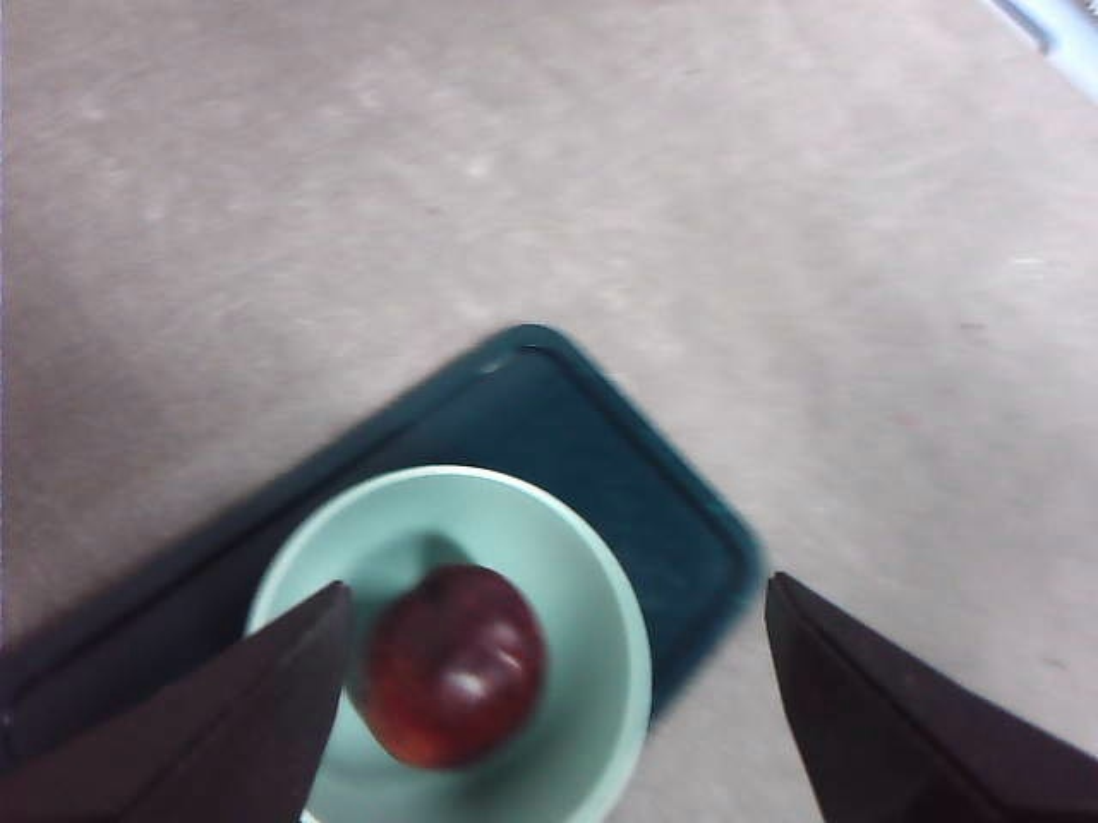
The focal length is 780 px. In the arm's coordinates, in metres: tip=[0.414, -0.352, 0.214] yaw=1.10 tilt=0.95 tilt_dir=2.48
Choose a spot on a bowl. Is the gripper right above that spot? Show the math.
Bowl: at (591, 582)
Where the gripper would land: (440, 758)
Error right in the picture ≈ 0.047 m
Error up in the picture ≈ 0.056 m
Picture right, in the arm's axes = (cos(yaw), sin(yaw)) = (cos(1.10), sin(1.10)) = (0.454, 0.891)
Picture up, in the arm's axes = (-sin(yaw), cos(yaw)) = (-0.891, 0.454)
Move = error right * picture right + error up * picture up = 0.047 * (0.454, 0.891) + 0.056 * (-0.891, 0.454) = (-0.029, 0.067) m
Goal = tip + move = (0.414, -0.352) + (-0.029, 0.067) = (0.385, -0.285) m
Length of the move = sqrt((-0.029)^2 + 0.067^2) = 0.073 m
Lined up (within 0.02 m)? 0.073 >= 0.02, so no
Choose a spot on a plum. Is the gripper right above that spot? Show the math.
Plum: at (457, 666)
Where the gripper would land: (440, 758)
Error right in the picture ≈ 0.002 m
Error up in the picture ≈ 0.025 m
Picture right, in the arm's axes = (cos(yaw), sin(yaw)) = (cos(1.10), sin(1.10)) = (0.454, 0.891)
Picture up, in the arm's axes = (-sin(yaw), cos(yaw)) = (-0.891, 0.454)
Move = error right * picture right + error up * picture up = 0.002 * (0.454, 0.891) + 0.025 * (-0.891, 0.454) = (-0.021, 0.013) m
Goal = tip + move = (0.414, -0.352) + (-0.021, 0.013) = (0.393, -0.339) m
Length of the move = sqrt((-0.021)^2 + 0.013^2) = 0.025 m
Lined up (within 0.02 m)? 0.025 >= 0.02, so no
